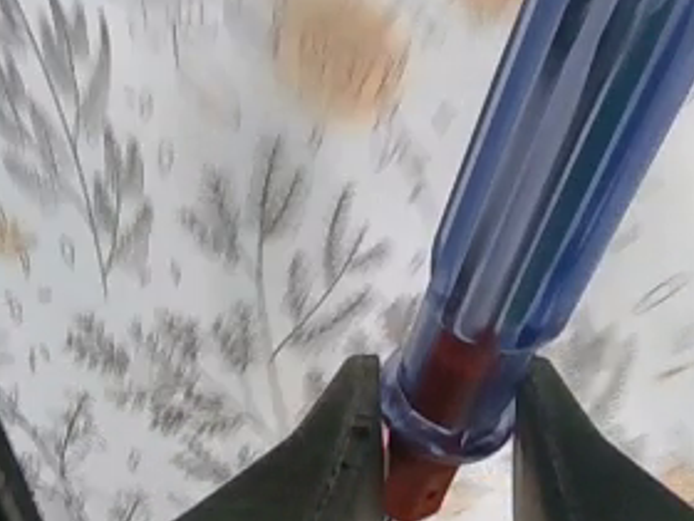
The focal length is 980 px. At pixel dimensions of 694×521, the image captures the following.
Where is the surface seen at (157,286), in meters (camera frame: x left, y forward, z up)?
(0.047, 0.250, -0.006)

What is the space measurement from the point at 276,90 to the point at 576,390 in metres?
0.103

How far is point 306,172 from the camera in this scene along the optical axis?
231 mm

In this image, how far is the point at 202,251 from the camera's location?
0.801 feet

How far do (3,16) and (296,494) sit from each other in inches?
6.84

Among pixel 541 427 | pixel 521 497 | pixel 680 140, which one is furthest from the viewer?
pixel 680 140

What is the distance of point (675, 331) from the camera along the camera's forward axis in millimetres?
229

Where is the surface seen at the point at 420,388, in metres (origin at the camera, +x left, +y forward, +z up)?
(-0.010, 0.128, -0.017)

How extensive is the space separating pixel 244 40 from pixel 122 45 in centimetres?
2.8

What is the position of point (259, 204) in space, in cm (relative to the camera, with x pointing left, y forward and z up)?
(2.0, 23.6, 1.3)

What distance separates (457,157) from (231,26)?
5.8 cm

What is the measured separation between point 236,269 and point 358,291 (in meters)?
0.030

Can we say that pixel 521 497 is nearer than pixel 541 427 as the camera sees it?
Yes

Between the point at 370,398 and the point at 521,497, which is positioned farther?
the point at 370,398

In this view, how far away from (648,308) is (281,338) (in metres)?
0.091

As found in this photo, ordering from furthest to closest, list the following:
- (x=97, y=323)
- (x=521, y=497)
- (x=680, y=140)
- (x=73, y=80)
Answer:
(x=97, y=323), (x=73, y=80), (x=680, y=140), (x=521, y=497)

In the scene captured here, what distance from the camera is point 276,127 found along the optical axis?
0.228 m

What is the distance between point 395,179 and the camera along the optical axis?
0.748ft

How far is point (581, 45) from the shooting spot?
0.307 feet

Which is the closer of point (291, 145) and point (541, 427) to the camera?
point (541, 427)

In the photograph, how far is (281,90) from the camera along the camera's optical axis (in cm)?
22.5

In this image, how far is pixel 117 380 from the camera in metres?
0.263

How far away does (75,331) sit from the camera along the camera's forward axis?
10.20 inches
